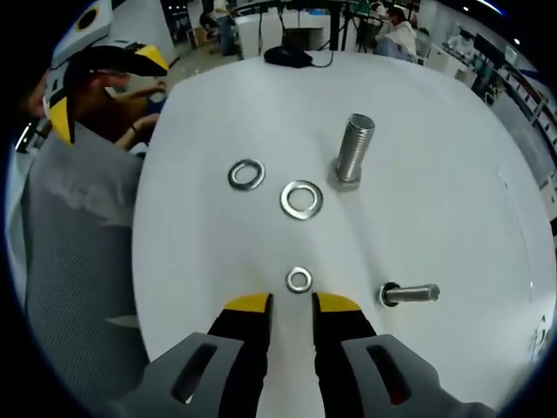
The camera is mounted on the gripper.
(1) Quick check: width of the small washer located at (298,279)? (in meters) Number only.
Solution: 0.019
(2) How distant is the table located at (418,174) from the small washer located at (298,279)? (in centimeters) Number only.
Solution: 16.6
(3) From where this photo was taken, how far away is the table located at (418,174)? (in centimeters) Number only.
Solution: 16.0
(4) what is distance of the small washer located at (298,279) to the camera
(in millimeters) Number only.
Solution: 129
